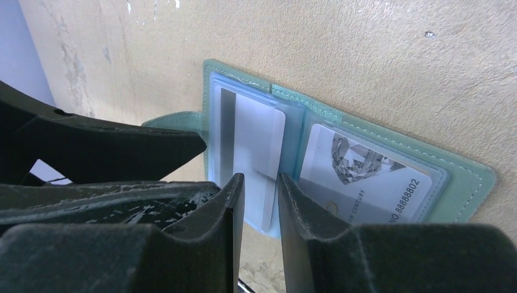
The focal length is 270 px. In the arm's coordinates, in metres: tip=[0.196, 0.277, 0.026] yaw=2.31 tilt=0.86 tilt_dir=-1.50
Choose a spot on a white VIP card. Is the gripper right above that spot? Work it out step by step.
White VIP card: at (372, 185)
Where the gripper would land: (269, 173)
Offset right in the picture: about 0.057 m
Offset up in the picture: about 0.012 m, ignoring height (the point only appears below the landing spot because of the viewpoint)
Picture right, in the arm's axes = (cos(yaw), sin(yaw)) = (cos(2.31), sin(2.31)) = (-0.674, 0.739)
Picture up, in the arm's axes = (-sin(yaw), cos(yaw)) = (-0.739, -0.674)
Move = offset right * picture right + offset up * picture up = 0.057 * (-0.674, 0.739) + 0.012 * (-0.739, -0.674) = (-0.047, 0.034) m
Target = tip + move = (0.196, 0.277) + (-0.047, 0.034) = (0.149, 0.311) m
Distance to move = sqrt((-0.047)^2 + 0.034^2) = 0.058 m
Lined up (within 0.02 m)? 0.058 >= 0.02, so no
